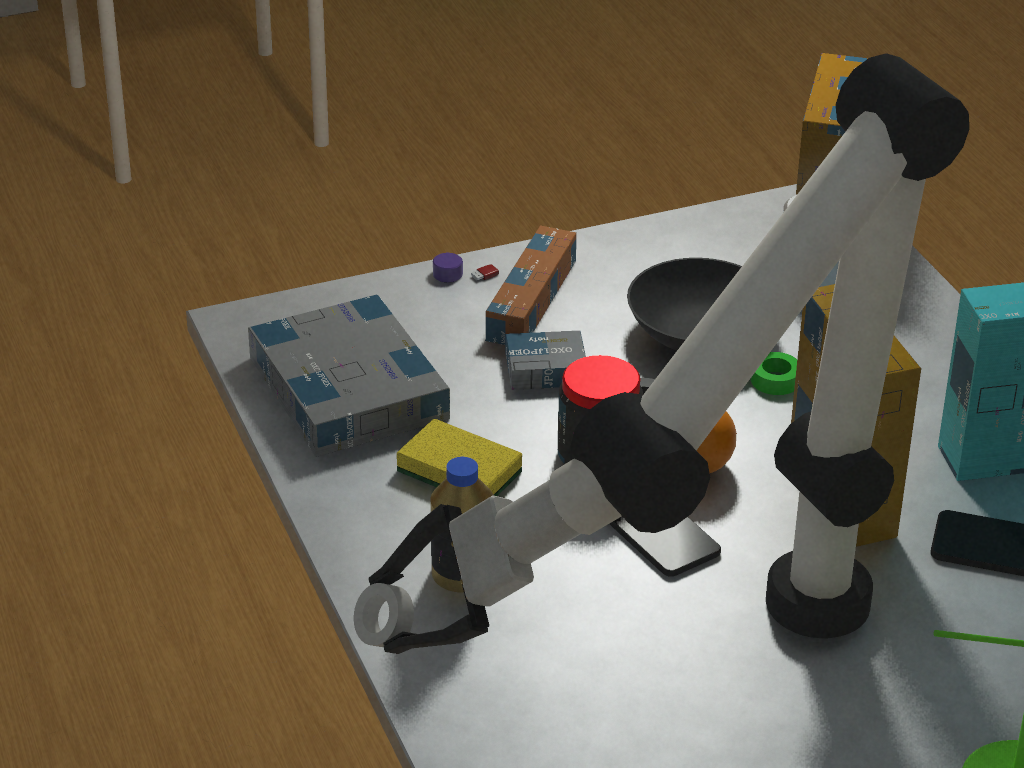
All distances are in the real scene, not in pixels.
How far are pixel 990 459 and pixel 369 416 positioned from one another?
25.41 inches

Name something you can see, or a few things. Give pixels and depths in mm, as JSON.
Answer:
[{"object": "plug", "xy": [485, 272], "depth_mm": 2690}]

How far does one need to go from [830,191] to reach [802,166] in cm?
77.5

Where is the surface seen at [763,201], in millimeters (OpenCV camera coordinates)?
(308, -224, 2836)

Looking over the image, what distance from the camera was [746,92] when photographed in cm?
453.7

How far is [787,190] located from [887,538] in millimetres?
668

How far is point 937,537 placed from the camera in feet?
7.585

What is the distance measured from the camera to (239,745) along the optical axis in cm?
309.3

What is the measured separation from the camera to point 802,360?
7.684 ft

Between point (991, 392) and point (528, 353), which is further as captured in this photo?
point (528, 353)

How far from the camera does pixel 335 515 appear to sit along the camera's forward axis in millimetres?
2344

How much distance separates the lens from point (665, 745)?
2.087m

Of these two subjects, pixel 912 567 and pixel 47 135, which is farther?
pixel 47 135

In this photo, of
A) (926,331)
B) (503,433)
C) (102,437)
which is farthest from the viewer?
(102,437)

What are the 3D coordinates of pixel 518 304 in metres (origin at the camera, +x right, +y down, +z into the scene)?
(0.007, -0.089, 2.578)

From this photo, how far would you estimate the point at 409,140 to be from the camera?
14.358 ft

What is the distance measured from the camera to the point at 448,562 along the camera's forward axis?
2232 mm

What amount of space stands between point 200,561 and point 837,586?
142.8 cm
